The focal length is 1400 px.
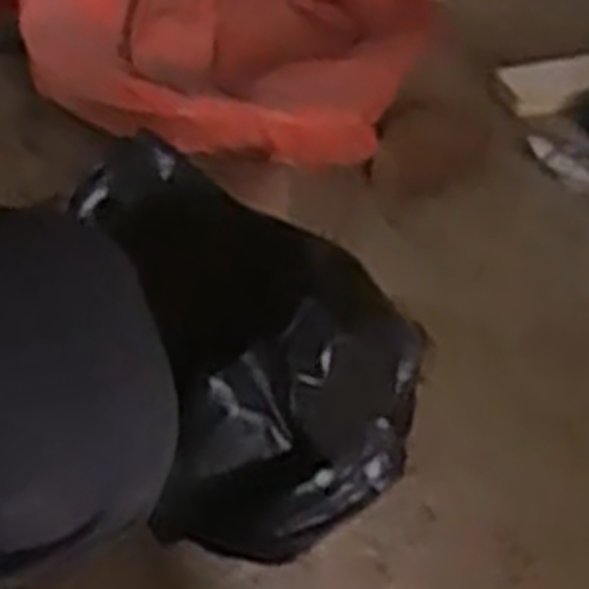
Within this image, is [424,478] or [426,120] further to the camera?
[426,120]

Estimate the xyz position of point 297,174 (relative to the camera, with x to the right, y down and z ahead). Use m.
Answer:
(0.002, -0.080, 0.923)

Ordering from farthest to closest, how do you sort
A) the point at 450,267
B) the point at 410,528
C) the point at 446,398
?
the point at 450,267 → the point at 446,398 → the point at 410,528

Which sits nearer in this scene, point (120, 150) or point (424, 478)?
point (120, 150)

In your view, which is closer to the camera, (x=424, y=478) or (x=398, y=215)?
(x=424, y=478)

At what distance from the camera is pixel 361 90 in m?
0.917

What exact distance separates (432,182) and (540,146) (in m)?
0.078

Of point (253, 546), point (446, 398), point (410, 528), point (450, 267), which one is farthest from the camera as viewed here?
point (450, 267)

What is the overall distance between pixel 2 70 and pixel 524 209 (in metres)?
0.378

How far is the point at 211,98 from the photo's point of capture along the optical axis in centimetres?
89.4

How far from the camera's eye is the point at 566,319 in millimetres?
875

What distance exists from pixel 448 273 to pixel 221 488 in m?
0.367

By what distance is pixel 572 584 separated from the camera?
733 millimetres

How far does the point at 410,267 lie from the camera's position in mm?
897

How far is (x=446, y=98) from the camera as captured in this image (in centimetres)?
99.2

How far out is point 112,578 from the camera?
0.694 m

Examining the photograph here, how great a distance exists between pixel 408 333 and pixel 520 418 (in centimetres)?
24.6

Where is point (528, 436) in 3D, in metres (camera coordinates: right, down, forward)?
(0.131, 0.079, 0.810)

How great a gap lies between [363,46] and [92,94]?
0.184 metres

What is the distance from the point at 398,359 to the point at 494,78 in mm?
491

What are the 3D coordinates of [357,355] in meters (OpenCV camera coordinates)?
(0.025, 0.024, 0.564)

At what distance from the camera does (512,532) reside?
74.9cm

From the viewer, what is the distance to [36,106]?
3.167 ft
